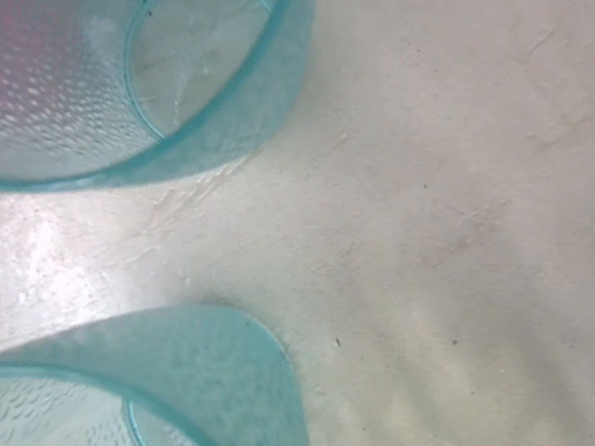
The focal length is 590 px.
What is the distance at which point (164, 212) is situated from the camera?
19.7 centimetres

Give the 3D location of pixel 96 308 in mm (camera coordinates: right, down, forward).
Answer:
(-66, 26, 200)

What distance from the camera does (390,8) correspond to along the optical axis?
0.620ft

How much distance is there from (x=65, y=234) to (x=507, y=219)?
0.472 feet

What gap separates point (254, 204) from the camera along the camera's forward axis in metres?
0.195

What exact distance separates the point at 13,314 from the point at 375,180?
0.127 m

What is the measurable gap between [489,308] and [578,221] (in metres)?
0.039

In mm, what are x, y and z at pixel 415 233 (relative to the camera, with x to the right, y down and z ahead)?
(38, 3, 191)

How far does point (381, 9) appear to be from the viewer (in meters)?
0.189

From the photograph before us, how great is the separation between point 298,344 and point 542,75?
0.369 ft

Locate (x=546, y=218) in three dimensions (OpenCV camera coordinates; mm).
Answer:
(80, -1, 187)

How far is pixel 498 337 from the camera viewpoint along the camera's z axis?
0.623ft

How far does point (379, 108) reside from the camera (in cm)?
19.0

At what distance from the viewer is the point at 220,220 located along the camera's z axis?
0.196 metres

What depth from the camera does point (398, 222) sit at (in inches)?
7.52

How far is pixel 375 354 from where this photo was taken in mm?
193

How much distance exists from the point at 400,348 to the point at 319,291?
0.032 meters
